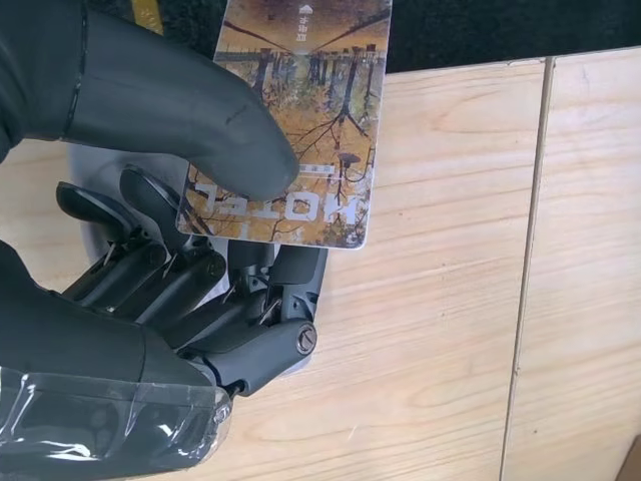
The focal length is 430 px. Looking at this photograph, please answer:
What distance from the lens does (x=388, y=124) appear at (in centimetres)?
21.2

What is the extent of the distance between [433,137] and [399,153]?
0.064ft

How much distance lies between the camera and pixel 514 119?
0.23m

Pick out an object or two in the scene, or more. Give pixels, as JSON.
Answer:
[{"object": "grey reader", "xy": [81, 184]}]

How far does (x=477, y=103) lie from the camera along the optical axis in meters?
0.22

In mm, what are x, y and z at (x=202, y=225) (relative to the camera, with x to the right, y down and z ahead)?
(-38, -5, 136)

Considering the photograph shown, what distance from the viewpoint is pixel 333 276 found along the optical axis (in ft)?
0.75

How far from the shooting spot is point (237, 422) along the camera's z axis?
237 mm

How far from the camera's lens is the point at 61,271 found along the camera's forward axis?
0.626ft

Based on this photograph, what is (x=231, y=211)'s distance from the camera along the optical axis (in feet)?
0.44

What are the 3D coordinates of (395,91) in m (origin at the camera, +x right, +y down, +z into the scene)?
(0.035, -0.070, 0.208)

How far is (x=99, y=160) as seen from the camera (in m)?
0.17
